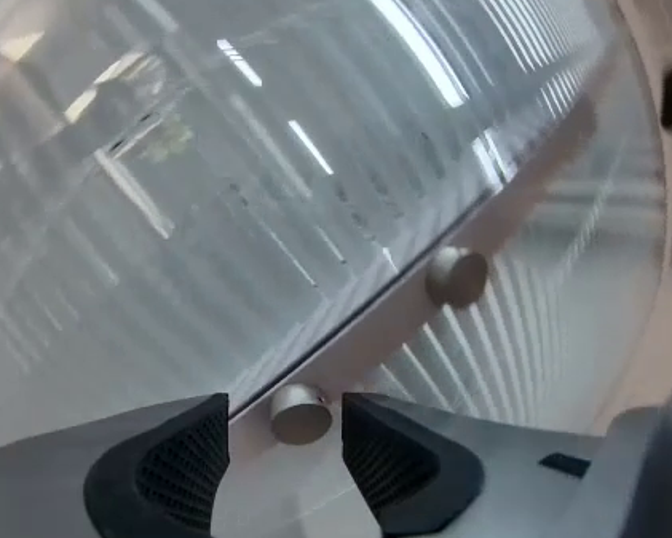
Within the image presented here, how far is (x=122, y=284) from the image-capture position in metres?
0.278

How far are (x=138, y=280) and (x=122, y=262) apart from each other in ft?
0.127

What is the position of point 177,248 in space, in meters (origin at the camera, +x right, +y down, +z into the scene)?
(-0.226, -0.032, 0.300)

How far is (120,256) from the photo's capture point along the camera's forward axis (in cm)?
27.5

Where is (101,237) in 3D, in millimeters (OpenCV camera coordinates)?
(-354, -55, 262)

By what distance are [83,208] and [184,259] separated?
7.83 inches

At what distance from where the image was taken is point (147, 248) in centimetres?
28.7

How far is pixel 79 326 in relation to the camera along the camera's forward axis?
25.8 cm

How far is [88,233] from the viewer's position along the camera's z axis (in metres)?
0.255

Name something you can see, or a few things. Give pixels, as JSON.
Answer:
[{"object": "small round metal knob", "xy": [300, 417]}]

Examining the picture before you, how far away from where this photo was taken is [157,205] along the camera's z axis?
286 mm

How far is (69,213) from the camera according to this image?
0.240 m

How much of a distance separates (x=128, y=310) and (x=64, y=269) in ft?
0.477

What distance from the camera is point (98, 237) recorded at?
0.261 metres
